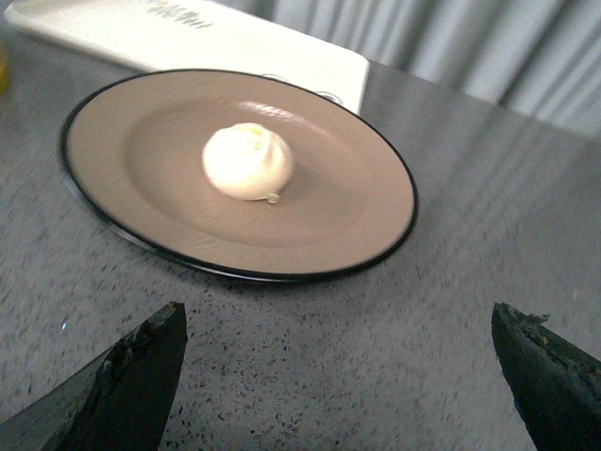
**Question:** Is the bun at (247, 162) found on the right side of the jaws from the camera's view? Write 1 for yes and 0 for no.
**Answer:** 0

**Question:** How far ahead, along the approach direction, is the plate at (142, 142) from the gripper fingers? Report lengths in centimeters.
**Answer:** Approx. 16.1 centimeters.

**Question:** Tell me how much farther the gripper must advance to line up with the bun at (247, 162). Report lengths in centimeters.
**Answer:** Approx. 13.8 centimeters.

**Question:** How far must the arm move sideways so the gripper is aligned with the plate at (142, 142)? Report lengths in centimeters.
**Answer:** 11.1 centimeters to the left.

